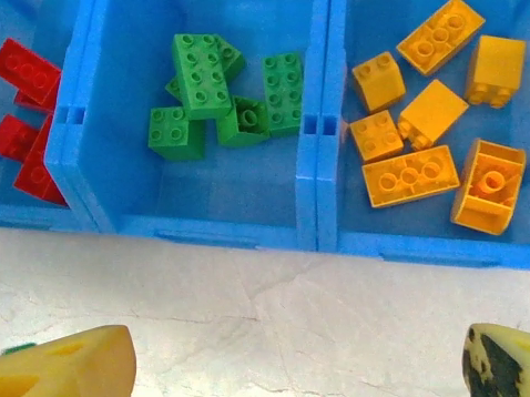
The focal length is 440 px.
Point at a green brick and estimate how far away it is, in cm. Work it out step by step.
Pixel: (176, 138)
Endpoints: (149, 134), (204, 134)
Apparent size = 204 - 149 = 55 px
Actual size ≈ 4.4 cm
Depth = focal length × actual size / apparent size = 440 × 4.4 / 55 = 35.2 cm
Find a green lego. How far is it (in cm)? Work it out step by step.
Pixel: (282, 70)
Endpoints: (281, 54), (289, 134)
Apparent size = √((289 - 281)² + (134 - 54)²) = 80 px
Actual size ≈ 6.7 cm
Depth = focal length × actual size / apparent size = 440 × 6.7 / 80 = 36.9 cm
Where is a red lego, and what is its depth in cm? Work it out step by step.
Pixel: (13, 136)
Endpoints: (3, 155), (21, 121)
Apparent size = √((21 - 3)² + (155 - 121)²) = 38 px
Actual size ≈ 3.2 cm
Depth = focal length × actual size / apparent size = 440 × 3.2 / 38 = 37.1 cm
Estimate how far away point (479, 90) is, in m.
0.318
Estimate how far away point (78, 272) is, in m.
0.360
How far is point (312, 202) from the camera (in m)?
0.248
